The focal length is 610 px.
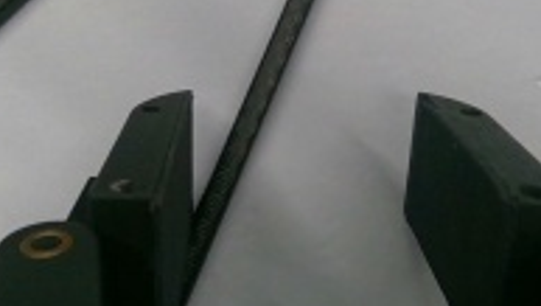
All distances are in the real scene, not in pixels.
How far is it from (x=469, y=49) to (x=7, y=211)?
95 millimetres

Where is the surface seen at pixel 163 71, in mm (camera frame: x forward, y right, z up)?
(120, -21, 16)

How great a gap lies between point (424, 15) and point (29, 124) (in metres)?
0.083

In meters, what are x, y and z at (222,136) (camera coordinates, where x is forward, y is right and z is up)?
(0.117, -0.009, 0.003)

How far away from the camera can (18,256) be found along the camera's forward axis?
0.063 m

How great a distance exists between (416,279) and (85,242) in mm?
65

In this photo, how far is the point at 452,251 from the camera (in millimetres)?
82

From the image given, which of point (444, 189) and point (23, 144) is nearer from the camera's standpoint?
point (444, 189)

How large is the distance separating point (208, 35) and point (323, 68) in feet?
0.080

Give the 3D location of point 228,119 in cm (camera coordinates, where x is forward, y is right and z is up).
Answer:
(11.8, -0.8, 0.7)

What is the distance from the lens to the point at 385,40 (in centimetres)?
12.4

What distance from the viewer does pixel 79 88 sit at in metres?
0.119

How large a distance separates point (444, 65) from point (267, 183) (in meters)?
0.043

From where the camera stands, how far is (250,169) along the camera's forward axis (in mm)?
115

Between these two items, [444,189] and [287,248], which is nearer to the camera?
[444,189]

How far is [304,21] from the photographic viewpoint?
0.408ft

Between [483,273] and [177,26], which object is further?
[177,26]

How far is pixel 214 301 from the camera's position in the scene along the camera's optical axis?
0.109 m

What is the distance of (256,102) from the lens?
0.390 ft

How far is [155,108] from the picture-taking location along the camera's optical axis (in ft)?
0.292
